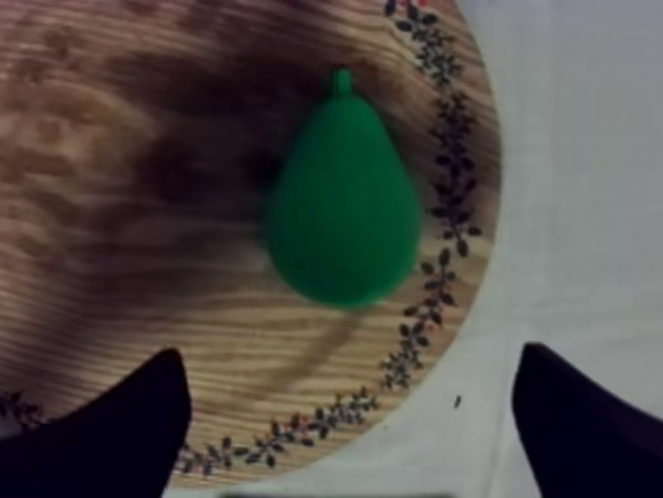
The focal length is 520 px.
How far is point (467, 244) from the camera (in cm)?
24.0
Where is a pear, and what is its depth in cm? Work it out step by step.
Position in the image: (340, 212)
Edges: (306, 295), (388, 137)
Apparent size = √((388 - 306)² + (295 - 137)²) = 178 px
Physical size ≈ 6.7 cm
Distance = focal length × physical size / apparent size = 520 × 6.7 / 178 = 19.6 cm
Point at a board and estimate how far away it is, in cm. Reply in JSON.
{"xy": [98, 172], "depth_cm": 19.6}
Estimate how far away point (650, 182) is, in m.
0.27
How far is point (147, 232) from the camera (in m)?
0.21
